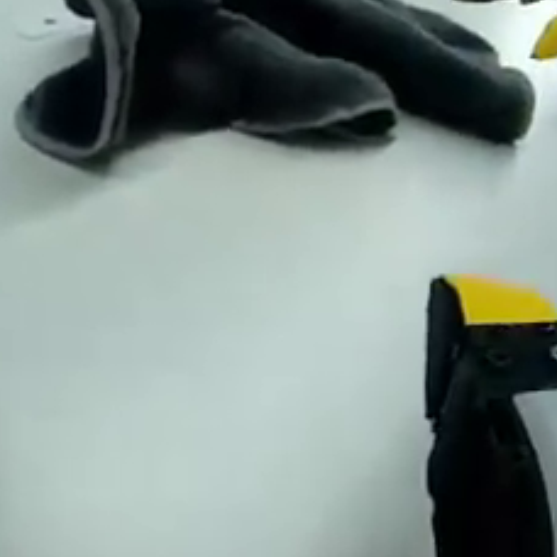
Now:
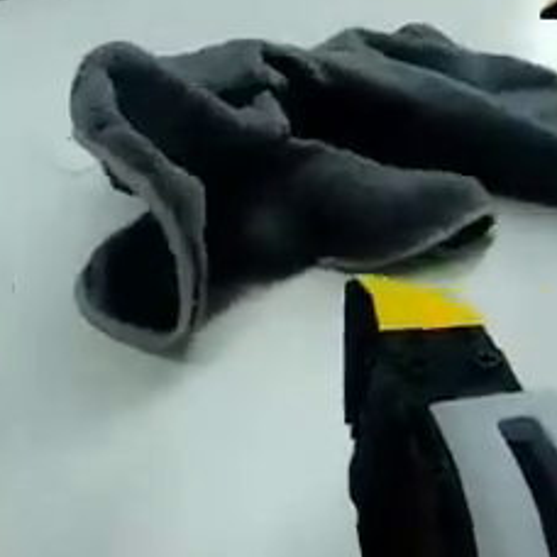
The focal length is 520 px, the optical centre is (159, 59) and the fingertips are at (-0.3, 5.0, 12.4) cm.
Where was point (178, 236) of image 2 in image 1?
[112, 43]
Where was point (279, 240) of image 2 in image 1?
[199, 93]
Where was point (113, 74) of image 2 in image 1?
out of view
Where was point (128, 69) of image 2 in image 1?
out of view
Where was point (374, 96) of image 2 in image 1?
out of view
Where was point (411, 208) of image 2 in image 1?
[320, 84]
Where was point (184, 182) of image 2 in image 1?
out of view
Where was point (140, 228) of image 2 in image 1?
[79, 68]
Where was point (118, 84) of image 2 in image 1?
out of view
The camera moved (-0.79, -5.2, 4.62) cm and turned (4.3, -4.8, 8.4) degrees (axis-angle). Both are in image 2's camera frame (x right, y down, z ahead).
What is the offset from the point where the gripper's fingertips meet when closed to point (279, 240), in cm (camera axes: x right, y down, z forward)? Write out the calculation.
Same point in image 1: (199, 93)
Lens distortion: too large to triangulate
Depth by eye ~ 23.5 cm
Right of the camera ~ 5.8 cm
Down from the camera ~ 8.7 cm
From the fingertips = (right, down, depth) - fingertips = (5.8, 8.7, 23.5) - (-0.3, 5.0, 12.4) = (6.1, 3.7, 11.1) cm
Between the fingers? no
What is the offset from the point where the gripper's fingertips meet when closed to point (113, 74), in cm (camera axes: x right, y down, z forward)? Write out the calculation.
Same point in image 1: out of view, so can't triangulate
Depth by eye ~ 20.1 cm
Right of the camera = (x - centre x) * depth / focal length = (113 - 159) * 20.1 / 520 = -1.8 cm
Down from the camera = (y - centre y) * depth / focal length = (74 - 59) * 20.1 / 520 = 0.6 cm
From the fingertips = (right, down, depth) - fingertips = (-1.8, 0.6, 20.1) - (-0.3, 5.0, 12.4) = (-1.5, -4.4, 7.7) cm
Between the fingers? no
